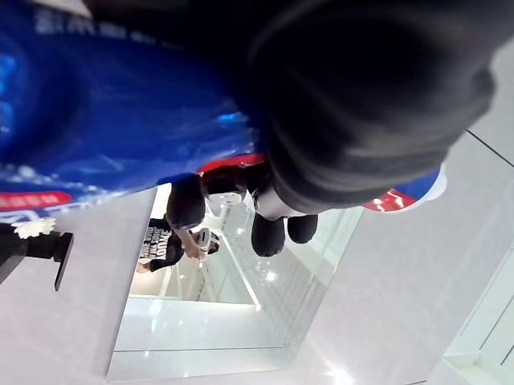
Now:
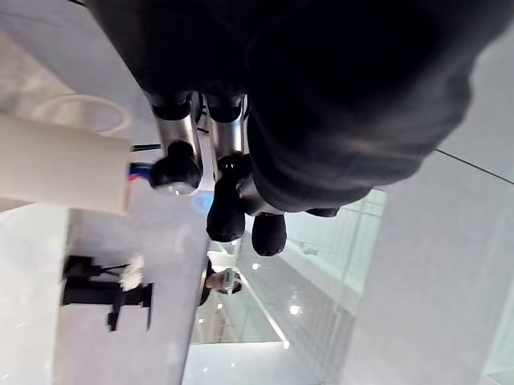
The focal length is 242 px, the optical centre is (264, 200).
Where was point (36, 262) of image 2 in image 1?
out of view
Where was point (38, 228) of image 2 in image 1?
out of view
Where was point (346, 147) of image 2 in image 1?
on the gripper
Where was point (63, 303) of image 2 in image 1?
out of view
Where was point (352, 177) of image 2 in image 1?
on the gripper
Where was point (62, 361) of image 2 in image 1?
out of view
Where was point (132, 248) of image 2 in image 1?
hidden
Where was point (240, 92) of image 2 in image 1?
moved
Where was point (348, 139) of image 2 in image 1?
on the gripper
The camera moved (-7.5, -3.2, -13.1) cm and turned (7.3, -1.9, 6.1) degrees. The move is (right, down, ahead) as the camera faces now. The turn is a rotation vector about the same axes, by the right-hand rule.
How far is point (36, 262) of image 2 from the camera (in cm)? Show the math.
Same point in image 1: out of view, so can't triangulate
Depth by eye ≈ 40.5 cm
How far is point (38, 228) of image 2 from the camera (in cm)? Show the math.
Same point in image 1: out of view, so can't triangulate
Depth by eye ≈ 39.8 cm
